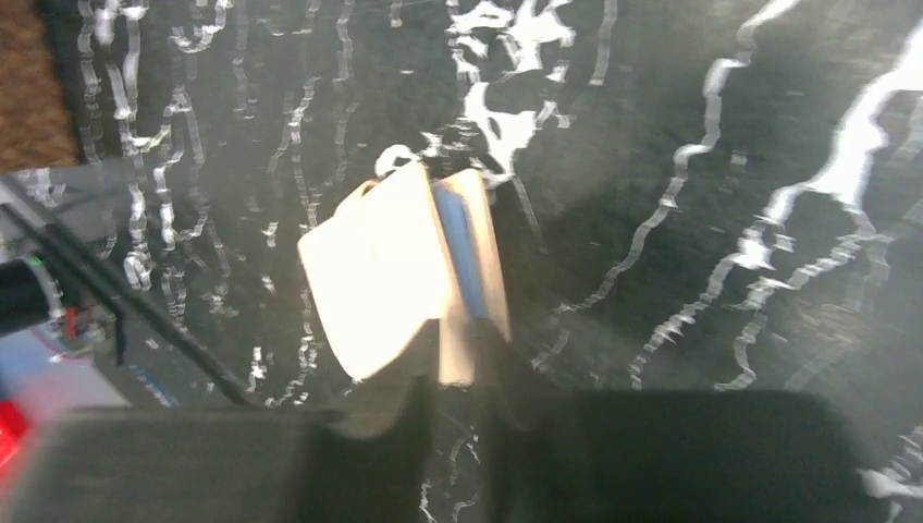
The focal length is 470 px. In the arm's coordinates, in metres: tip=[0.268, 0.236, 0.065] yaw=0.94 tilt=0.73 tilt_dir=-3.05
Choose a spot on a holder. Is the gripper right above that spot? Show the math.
Holder: pixel (380, 262)
Spot straight below the gripper: (453, 310)
Offset right in the picture ≈ -0.037 m
Offset up in the picture ≈ 0.008 m
Picture right, in the arm's axes = (cos(yaw), sin(yaw)) = (cos(0.94), sin(0.94)) = (0.590, 0.808)
Picture up, in the arm's axes = (-sin(yaw), cos(yaw)) = (-0.808, 0.590)
Move = offset right × picture right + offset up × picture up = -0.037 × (0.590, 0.808) + 0.008 × (-0.808, 0.590) = (-0.028, -0.025) m
Goal = tip + move = (0.268, 0.236) + (-0.028, -0.025) = (0.240, 0.211) m
Distance to move = √((-0.028)² + (-0.025)²) = 0.038 m
Lined up (within 0.02 m)? 0.038 ≥ 0.02, so no
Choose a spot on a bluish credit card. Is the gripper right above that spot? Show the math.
Bluish credit card: pixel (463, 256)
Spot straight below the gripper: (453, 310)
Offset right in the picture ≈ -0.002 m
Offset up in the picture ≈ 0.016 m
Picture right, in the arm's axes = (cos(yaw), sin(yaw)) = (cos(0.94), sin(0.94)) = (0.590, 0.808)
Picture up, in the arm's axes = (-sin(yaw), cos(yaw)) = (-0.808, 0.590)
Move = offset right × picture right + offset up × picture up = -0.002 × (0.590, 0.808) + 0.016 × (-0.808, 0.590) = (-0.014, 0.008) m
Goal = tip + move = (0.268, 0.236) + (-0.014, 0.008) = (0.254, 0.244) m
Distance to move = √((-0.014)² + 0.008²) = 0.016 m
Lined up (within 0.02 m)? 0.016 < 0.02, so yes
